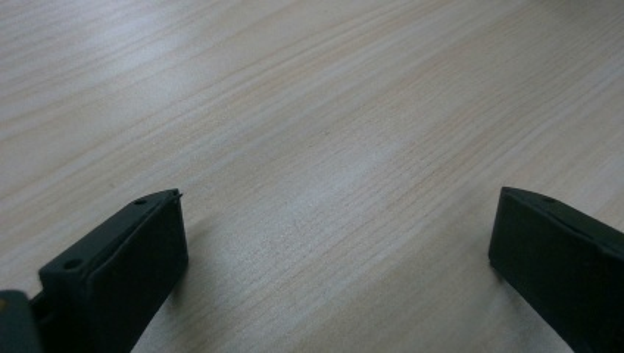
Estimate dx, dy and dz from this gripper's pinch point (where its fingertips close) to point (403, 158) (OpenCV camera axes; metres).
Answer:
(0.024, -0.014, 0.005)

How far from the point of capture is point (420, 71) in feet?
0.452

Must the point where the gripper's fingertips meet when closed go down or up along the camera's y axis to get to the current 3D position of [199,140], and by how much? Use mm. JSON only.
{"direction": "up", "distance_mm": 21}

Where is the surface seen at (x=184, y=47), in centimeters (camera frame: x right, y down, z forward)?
(-5.8, -5.8, 14.4)

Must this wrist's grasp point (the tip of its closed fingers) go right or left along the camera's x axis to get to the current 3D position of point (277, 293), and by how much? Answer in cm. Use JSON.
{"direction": "left", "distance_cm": 2.0}

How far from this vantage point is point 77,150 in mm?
119

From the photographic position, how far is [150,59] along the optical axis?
14.0cm

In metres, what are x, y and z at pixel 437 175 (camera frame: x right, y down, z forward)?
(0.045, 0.000, 0.115)

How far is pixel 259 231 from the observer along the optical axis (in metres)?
0.106

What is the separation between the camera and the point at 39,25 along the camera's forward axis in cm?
15.0

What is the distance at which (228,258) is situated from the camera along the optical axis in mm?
102

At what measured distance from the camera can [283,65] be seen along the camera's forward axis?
0.458 ft

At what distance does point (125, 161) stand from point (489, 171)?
5.24 inches

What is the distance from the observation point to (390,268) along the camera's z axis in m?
0.101

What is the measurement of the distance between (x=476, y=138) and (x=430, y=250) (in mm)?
49

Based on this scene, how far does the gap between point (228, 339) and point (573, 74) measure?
0.171 m

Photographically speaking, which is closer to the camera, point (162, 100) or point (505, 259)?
point (505, 259)

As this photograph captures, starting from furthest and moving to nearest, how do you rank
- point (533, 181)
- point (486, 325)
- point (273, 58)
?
point (273, 58) → point (533, 181) → point (486, 325)

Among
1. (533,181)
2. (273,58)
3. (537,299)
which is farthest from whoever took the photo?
(273,58)

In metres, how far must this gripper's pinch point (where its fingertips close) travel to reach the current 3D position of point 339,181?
0.006

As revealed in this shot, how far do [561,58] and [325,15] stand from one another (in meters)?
0.109

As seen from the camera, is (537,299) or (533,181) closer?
(537,299)

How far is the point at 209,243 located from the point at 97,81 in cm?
9.0

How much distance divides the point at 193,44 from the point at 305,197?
91 mm

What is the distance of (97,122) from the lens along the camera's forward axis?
125 mm

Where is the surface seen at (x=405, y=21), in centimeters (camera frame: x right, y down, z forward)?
(4.5, -7.5, 15.3)

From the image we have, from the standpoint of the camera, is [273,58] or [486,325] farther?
[273,58]
